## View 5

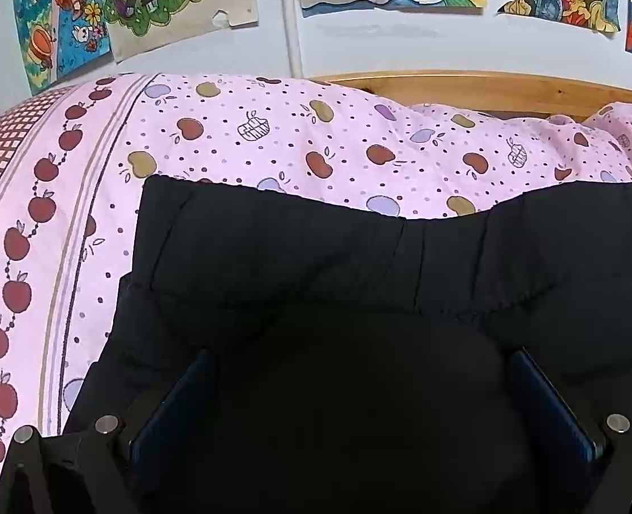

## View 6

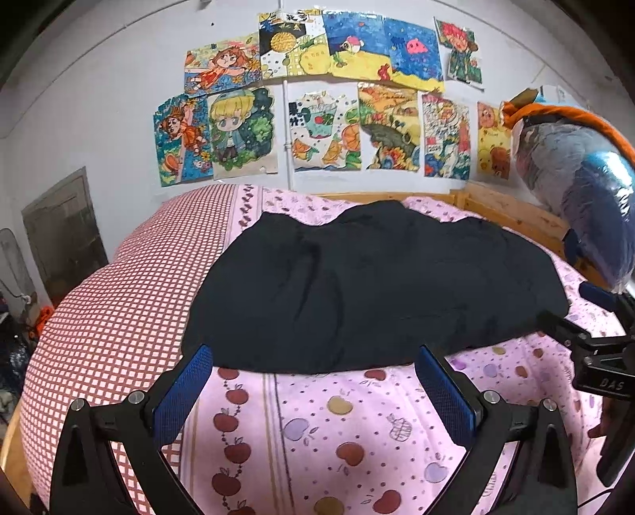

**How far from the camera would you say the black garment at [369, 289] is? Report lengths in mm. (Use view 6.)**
237 millimetres

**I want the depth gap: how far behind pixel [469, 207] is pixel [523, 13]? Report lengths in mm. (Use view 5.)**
140 millimetres

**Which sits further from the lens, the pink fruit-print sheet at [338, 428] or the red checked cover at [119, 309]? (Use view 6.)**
the red checked cover

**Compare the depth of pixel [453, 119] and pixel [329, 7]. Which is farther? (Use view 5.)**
pixel [329, 7]

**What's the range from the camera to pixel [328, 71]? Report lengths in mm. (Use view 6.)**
665 millimetres

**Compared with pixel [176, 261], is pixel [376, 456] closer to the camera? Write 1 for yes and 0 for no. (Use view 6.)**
1

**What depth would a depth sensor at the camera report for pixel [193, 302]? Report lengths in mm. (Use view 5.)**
129 millimetres

